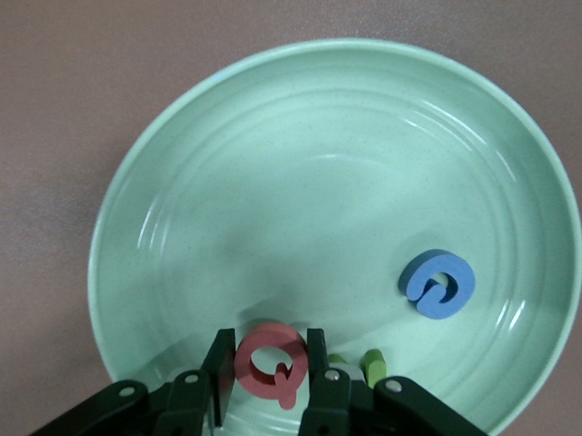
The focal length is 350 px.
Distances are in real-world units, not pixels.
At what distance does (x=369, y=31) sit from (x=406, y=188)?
6.7cm

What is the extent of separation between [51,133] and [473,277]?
193mm

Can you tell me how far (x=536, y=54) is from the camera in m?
0.15

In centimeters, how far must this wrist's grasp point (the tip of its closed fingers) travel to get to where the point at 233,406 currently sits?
3.7

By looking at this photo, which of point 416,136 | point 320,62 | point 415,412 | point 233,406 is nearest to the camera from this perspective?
point 415,412

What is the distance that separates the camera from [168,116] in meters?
0.12

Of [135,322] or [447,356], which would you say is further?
[447,356]

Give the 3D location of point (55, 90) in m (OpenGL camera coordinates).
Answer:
(-0.097, 0.053, -0.142)

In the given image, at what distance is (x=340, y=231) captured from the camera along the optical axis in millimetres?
158

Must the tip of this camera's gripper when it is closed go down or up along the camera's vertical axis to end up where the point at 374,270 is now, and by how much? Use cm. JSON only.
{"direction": "up", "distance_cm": 3.6}

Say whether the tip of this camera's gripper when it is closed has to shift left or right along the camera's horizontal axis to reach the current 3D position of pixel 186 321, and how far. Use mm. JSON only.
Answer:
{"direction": "left", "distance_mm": 38}

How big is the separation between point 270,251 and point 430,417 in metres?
0.09

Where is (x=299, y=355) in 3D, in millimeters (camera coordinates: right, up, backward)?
(3, -58, -150)

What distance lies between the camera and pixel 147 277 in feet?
0.50

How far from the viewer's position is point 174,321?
0.16m

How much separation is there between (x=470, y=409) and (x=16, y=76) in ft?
0.81

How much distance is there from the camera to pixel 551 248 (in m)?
0.15

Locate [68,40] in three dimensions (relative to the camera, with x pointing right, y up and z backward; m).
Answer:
(-0.089, 0.071, -0.138)

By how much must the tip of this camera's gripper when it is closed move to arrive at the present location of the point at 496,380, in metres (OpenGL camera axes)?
(0.106, -0.016, 0.000)

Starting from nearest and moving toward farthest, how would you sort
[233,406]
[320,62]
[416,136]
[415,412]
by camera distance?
[415,412]
[320,62]
[416,136]
[233,406]

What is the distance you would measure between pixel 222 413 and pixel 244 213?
78 millimetres

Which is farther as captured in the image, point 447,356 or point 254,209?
point 447,356

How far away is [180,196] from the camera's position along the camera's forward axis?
0.486 ft

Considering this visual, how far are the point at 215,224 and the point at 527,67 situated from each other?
0.491 ft

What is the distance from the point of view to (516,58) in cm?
14.7

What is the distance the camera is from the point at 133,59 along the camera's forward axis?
5.54 inches
